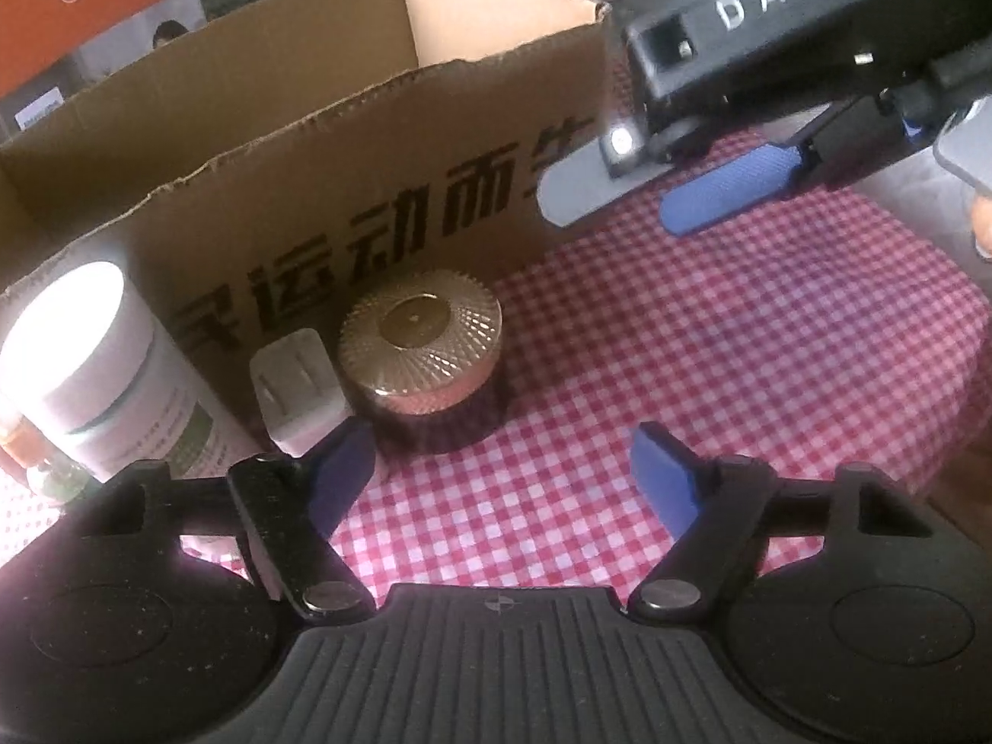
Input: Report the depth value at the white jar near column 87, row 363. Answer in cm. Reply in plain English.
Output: The camera sees the white jar near column 87, row 363 at a depth of 10.8 centimeters.
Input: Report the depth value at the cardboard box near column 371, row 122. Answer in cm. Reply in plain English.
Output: The camera sees the cardboard box near column 371, row 122 at a depth of 16.8 centimeters.
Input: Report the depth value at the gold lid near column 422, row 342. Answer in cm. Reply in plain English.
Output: The camera sees the gold lid near column 422, row 342 at a depth of 17.8 centimeters.
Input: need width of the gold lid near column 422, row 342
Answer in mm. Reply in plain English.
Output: Measured across, the gold lid near column 422, row 342 comes to 53 millimeters.
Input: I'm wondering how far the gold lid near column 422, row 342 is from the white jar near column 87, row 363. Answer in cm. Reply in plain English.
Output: The segment joining the white jar near column 87, row 363 and the gold lid near column 422, row 342 has a length of 10.1 centimeters.
